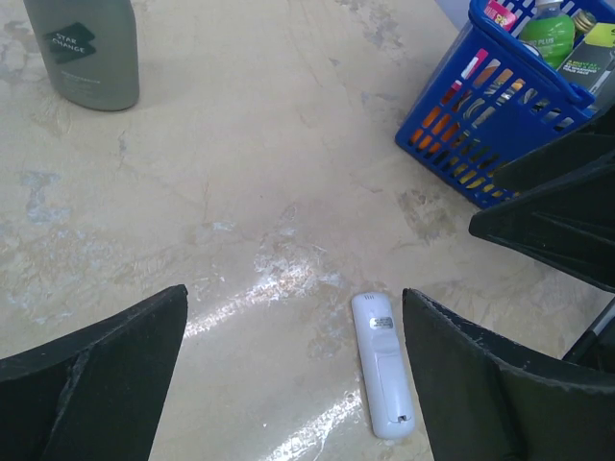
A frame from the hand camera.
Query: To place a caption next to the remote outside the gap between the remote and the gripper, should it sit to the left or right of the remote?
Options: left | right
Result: right
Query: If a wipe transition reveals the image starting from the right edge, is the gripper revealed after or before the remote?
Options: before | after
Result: after
